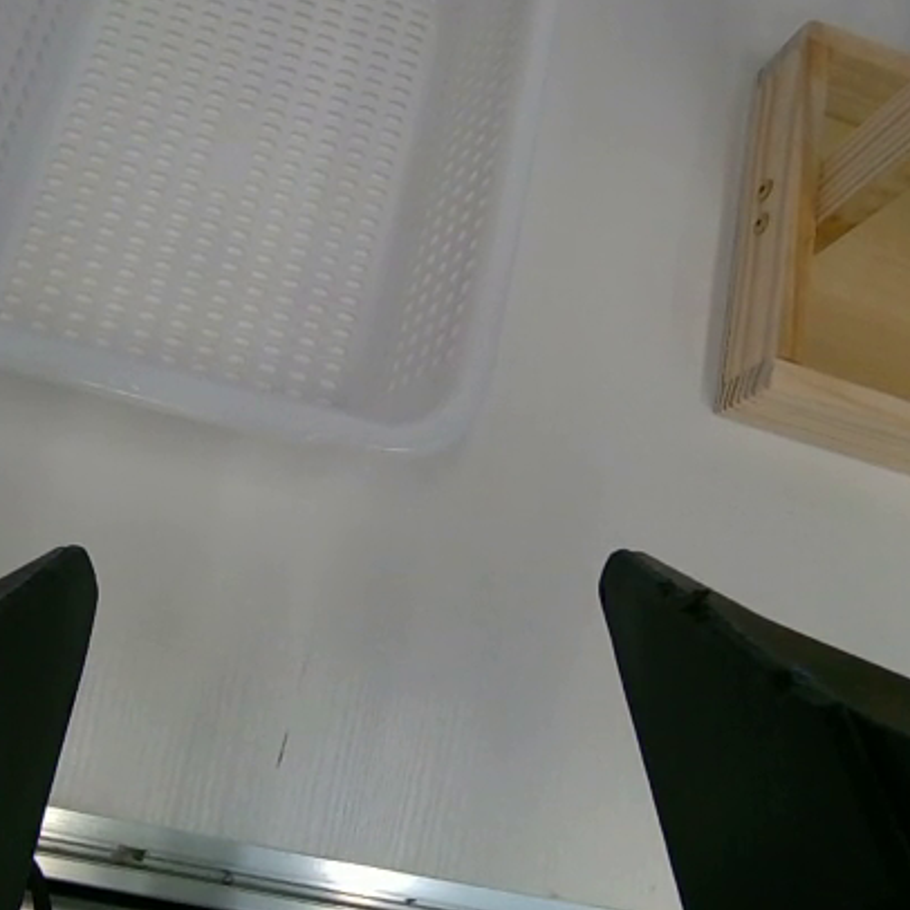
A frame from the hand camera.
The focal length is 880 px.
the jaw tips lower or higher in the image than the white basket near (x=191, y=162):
lower
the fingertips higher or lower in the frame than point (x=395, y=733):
higher
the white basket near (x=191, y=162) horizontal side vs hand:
left
